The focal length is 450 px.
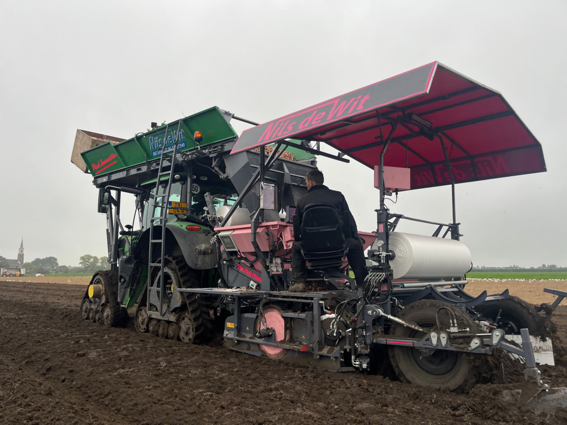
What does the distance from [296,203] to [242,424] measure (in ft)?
13.0

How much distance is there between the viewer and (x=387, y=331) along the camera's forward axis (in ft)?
15.6

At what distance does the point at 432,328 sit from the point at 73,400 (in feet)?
10.7

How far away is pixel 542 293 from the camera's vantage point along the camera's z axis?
1920 cm

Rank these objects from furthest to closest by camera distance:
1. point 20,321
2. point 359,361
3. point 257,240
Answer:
point 20,321
point 257,240
point 359,361

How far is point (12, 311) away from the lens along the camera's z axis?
11.8 m

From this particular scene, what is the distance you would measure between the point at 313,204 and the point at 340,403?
209 cm

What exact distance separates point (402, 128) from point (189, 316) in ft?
13.4

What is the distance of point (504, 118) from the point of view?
507 cm

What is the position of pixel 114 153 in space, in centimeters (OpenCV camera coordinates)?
(-352, -122, 938)

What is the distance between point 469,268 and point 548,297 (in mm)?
14346

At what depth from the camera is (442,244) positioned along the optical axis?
18.0 feet

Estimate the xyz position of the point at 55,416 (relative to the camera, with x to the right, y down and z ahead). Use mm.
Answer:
(-1729, 1550, 3412)

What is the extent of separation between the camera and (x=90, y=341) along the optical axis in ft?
22.7

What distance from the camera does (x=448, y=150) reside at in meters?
6.22

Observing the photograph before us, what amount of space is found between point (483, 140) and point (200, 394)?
449 centimetres

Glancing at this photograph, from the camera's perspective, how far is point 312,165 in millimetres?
7465

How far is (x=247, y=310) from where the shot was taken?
20.0ft

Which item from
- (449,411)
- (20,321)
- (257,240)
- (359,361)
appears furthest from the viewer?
(20,321)

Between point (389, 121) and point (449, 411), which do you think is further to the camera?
point (389, 121)

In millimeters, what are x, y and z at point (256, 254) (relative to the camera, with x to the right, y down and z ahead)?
(-339, 534, 5742)

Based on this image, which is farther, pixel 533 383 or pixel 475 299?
pixel 475 299

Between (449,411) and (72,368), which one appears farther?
(72,368)
